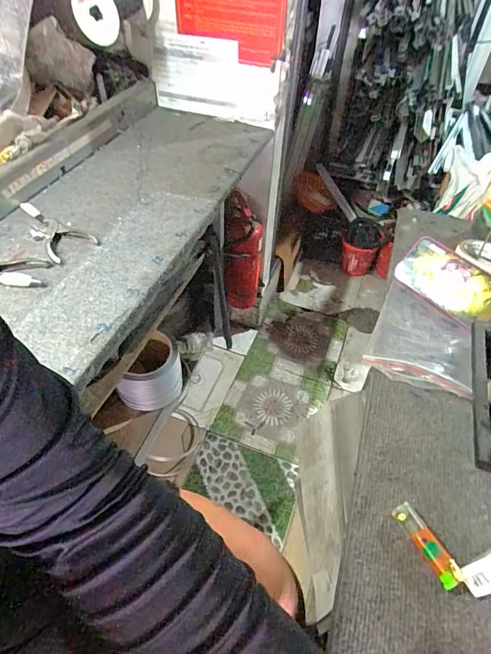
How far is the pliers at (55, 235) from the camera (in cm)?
84.5
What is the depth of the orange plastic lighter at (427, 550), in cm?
38.5
